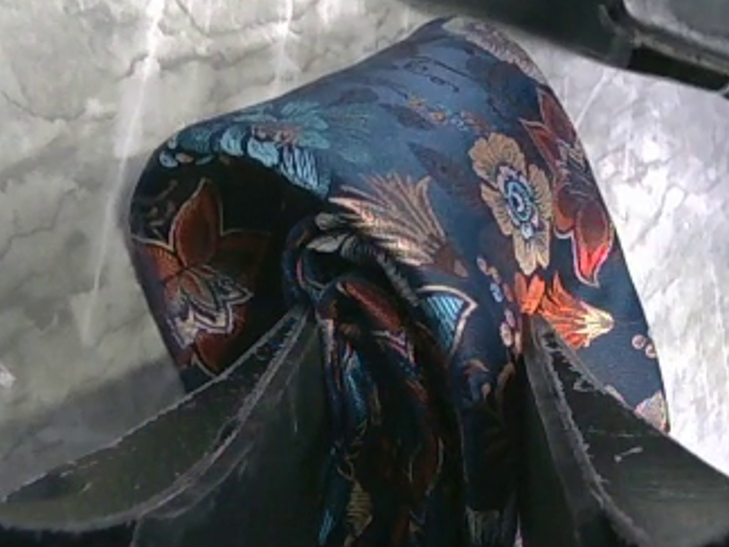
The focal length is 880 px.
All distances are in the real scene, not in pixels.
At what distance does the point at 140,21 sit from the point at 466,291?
0.256ft

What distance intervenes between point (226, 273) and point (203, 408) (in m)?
0.043

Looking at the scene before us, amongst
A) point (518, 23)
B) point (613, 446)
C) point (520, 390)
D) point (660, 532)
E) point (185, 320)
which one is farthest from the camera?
point (518, 23)

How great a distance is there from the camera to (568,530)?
0.259 feet

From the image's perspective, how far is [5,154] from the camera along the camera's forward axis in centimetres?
13.8

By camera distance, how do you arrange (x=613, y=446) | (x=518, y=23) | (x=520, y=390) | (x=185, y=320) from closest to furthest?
(x=613, y=446) < (x=520, y=390) < (x=185, y=320) < (x=518, y=23)

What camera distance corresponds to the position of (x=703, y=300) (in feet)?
1.078

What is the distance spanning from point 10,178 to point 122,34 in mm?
32

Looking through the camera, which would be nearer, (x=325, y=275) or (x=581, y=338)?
(x=325, y=275)

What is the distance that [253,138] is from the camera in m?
0.128

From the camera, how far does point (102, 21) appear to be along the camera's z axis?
14.9 centimetres

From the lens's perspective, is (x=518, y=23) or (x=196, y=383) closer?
(x=196, y=383)

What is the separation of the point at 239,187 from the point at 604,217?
70 millimetres

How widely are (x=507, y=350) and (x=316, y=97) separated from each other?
0.162 feet

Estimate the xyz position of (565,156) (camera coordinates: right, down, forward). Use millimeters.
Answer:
(37, -22, 160)

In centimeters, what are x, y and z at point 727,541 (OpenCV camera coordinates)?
(1.7, 1.2, 3.9)

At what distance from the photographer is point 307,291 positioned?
0.133m

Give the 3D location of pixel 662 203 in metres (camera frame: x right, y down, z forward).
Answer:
(0.107, -0.025, 0.306)

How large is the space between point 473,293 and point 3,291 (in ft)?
0.231

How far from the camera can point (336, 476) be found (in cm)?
13.6

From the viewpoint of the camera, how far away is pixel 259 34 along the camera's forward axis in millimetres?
174

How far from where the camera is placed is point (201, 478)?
0.270ft
